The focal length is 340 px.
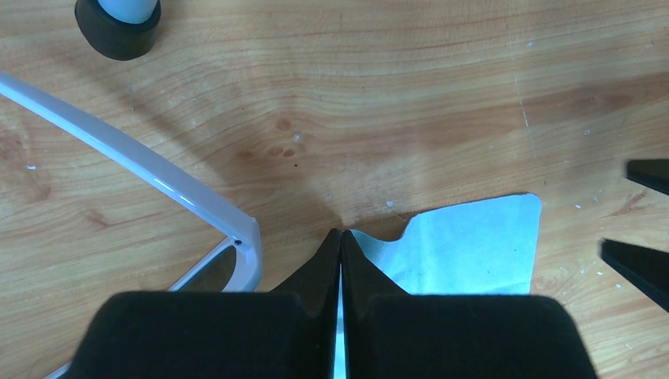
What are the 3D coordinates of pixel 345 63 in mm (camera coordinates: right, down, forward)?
(2, -49, 128)

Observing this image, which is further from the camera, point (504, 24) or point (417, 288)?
point (417, 288)

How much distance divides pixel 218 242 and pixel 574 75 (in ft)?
0.568

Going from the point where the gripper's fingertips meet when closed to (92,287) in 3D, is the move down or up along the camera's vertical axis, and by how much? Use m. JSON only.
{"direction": "down", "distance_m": 0.020}

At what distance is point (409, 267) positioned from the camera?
6.59 inches

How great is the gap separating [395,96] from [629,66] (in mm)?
116

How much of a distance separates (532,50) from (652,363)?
0.847 feet

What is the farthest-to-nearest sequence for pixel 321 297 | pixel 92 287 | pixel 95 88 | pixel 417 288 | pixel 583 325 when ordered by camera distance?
pixel 583 325
pixel 417 288
pixel 92 287
pixel 95 88
pixel 321 297

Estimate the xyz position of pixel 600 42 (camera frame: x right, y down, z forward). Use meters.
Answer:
(0.115, -0.067, 0.149)

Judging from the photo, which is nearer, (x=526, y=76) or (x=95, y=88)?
(x=95, y=88)

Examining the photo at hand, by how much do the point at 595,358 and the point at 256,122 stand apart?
0.877 ft

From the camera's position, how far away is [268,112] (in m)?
0.128

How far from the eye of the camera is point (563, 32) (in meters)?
0.144

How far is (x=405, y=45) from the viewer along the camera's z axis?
0.131 metres

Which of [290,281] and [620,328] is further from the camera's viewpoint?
[620,328]

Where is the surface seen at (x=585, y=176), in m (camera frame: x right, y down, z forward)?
(0.126, -0.008, 0.173)

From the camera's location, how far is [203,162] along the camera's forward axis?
129 millimetres

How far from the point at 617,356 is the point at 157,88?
31.9cm

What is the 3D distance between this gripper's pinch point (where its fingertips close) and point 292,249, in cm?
2.1

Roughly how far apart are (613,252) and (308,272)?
0.447ft

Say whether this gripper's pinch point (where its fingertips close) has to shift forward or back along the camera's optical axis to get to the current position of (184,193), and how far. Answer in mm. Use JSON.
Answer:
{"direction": "back", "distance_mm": 50}

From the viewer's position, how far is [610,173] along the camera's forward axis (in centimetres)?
17.6

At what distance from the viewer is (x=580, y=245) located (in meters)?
0.189

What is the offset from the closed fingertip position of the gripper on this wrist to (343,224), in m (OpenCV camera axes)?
(0.002, -0.005, 0.002)

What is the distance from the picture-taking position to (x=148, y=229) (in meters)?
0.133

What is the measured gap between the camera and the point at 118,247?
13.2 cm

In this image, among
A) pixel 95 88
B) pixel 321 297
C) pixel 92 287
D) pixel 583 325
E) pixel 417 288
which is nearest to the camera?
pixel 321 297
